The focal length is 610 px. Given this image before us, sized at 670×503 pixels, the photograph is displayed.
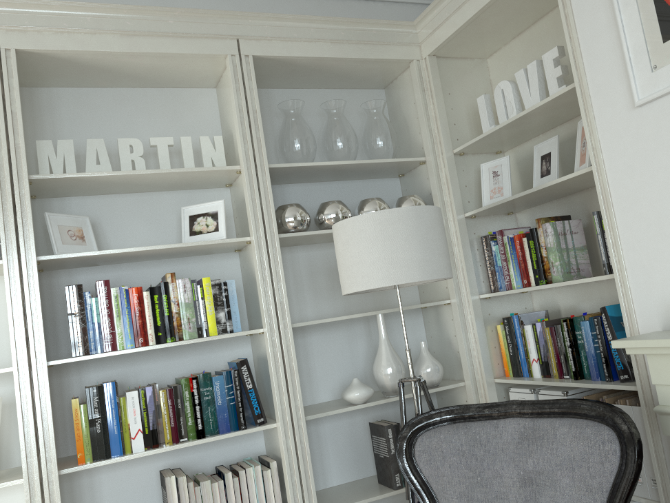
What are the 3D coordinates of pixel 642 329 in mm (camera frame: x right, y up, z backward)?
(1050, -267, -2096)

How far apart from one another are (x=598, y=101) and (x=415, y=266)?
873 mm

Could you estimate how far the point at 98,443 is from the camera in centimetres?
237

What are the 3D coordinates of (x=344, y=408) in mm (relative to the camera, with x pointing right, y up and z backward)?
(43, -705, -2747)

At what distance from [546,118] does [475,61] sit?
2.37ft

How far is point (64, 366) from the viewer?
264cm

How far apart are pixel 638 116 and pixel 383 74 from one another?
5.02ft

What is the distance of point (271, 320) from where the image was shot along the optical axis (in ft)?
8.65

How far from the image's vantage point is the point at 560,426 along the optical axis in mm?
1894

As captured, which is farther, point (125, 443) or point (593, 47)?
point (125, 443)

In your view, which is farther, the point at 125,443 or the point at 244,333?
the point at 244,333

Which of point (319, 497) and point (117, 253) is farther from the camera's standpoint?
point (319, 497)

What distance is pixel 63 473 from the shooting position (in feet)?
7.49

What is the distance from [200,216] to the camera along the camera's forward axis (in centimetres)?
273

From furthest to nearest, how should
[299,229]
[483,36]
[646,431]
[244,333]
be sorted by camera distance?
[483,36], [299,229], [244,333], [646,431]

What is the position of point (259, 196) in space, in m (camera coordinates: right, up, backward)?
(-0.34, 0.24, -2.72)

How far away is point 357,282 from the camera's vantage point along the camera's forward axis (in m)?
2.20

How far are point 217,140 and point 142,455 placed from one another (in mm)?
1406

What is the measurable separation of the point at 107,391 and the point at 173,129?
1295 millimetres

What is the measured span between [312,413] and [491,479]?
39.3 inches

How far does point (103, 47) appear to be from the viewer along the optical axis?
2.54 meters

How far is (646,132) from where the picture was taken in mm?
2006

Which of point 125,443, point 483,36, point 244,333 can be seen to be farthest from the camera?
point 483,36
